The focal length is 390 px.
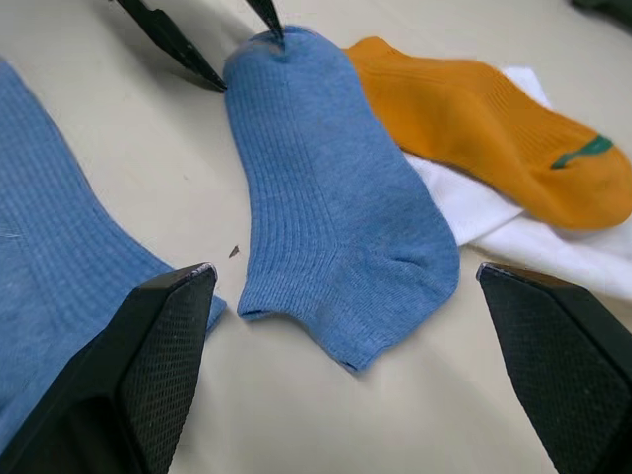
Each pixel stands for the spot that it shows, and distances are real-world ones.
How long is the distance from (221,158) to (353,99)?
85mm

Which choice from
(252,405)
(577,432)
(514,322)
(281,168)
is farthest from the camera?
(281,168)

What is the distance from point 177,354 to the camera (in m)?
0.077

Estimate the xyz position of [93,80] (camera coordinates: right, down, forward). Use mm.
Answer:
(-125, -88, 218)

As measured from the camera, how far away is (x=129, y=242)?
16.4 centimetres

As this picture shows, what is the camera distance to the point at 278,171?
0.658 feet

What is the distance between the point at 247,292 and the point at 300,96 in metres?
0.120

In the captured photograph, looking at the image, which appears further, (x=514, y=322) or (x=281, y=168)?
(x=281, y=168)

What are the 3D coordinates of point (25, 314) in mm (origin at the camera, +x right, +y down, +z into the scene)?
(-105, 28, 141)

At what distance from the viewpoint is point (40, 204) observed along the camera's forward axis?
165mm

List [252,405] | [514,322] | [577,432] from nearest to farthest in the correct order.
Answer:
[577,432] → [514,322] → [252,405]

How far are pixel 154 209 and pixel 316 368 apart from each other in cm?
10.3

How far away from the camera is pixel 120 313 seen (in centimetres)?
6.9

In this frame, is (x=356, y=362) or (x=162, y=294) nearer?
(x=162, y=294)

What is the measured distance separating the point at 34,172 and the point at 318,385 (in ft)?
0.503

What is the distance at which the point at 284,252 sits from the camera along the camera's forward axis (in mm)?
176

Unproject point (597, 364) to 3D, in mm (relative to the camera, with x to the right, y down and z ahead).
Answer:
(44, 20, 61)

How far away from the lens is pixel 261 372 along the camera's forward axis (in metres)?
0.153

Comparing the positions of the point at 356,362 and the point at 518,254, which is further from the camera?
the point at 518,254

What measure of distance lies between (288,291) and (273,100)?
11.4 cm

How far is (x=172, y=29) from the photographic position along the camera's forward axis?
20.9 centimetres

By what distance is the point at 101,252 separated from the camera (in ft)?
0.523

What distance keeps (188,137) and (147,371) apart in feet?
0.562
